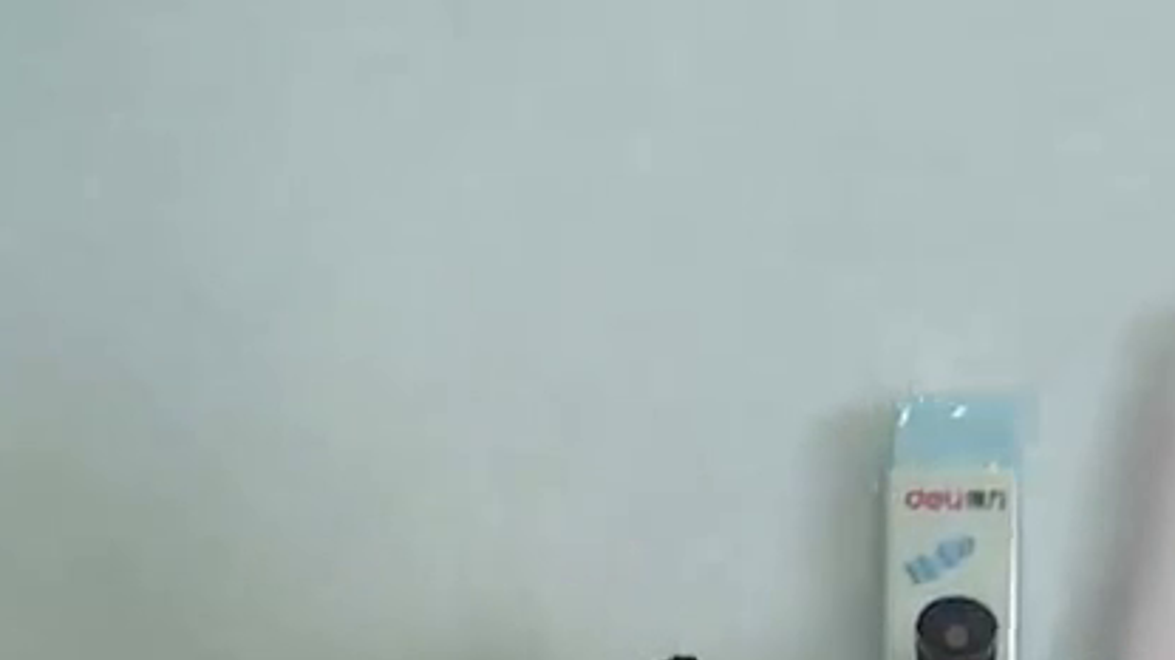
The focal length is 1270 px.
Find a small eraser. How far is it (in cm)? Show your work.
Pixel: (952, 480)
Endpoints: (884, 653), (1017, 654)
Apparent size = √((1017 - 884)² + (654 - 653)²) = 133 px
Real size ≈ 1.6 cm
Distance = focal length · real size / apparent size = 1270 · 1.6 / 133 = 15.3 cm
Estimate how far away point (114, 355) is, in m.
0.181
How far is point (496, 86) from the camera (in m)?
0.178
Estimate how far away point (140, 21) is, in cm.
18.4
